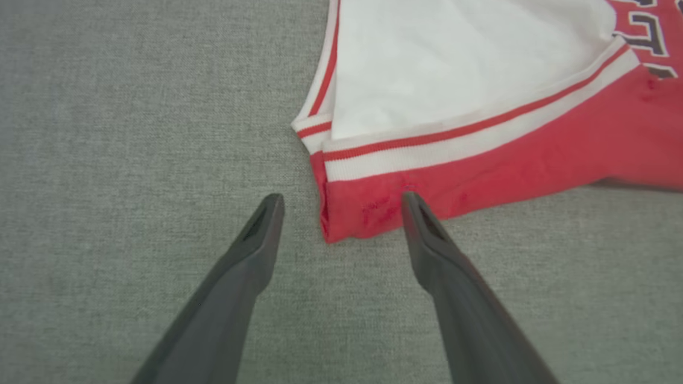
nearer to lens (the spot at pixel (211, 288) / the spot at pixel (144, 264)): the spot at pixel (211, 288)
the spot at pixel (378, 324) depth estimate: 11.8 centimetres
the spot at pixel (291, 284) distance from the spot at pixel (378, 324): 3.8 centimetres
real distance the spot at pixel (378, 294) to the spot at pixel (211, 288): 7.1 centimetres
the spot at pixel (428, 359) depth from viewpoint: 11.8 centimetres
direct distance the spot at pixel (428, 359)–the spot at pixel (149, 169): 13.7 centimetres
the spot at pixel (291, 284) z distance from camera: 11.7 centimetres
